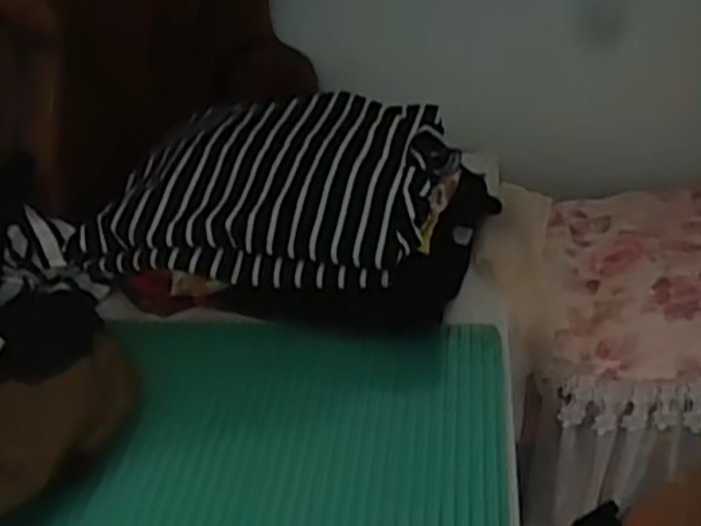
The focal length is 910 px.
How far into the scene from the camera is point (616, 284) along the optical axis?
0.88m

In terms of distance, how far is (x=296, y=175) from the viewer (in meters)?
0.82

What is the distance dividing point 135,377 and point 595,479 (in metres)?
0.44

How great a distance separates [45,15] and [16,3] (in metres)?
0.04

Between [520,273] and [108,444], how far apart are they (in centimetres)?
42.7

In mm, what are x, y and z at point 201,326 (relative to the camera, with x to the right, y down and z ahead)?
(-142, 60, 867)

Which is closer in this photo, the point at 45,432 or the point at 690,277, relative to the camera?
the point at 45,432

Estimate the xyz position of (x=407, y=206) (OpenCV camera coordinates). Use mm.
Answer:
(50, -50, 809)

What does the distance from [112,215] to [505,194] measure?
1.364 feet

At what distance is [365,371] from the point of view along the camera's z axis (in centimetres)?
83.2

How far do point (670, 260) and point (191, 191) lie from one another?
18.43 inches

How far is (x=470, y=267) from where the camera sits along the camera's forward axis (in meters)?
0.91

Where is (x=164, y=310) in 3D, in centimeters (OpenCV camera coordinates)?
(-17.8, 4.5, 87.2)

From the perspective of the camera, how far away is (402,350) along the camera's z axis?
32.48 inches

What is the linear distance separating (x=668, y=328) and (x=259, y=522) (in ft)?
1.38

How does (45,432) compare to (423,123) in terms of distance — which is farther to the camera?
(423,123)

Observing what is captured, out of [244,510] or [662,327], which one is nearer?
[244,510]

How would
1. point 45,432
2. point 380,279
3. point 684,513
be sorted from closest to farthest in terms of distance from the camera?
point 684,513 < point 45,432 < point 380,279

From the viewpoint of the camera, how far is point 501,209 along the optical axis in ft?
3.17

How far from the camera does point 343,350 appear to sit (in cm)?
82.5

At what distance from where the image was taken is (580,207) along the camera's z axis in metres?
1.03

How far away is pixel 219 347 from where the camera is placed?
2.802 feet

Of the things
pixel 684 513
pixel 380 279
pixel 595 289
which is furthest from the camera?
pixel 595 289
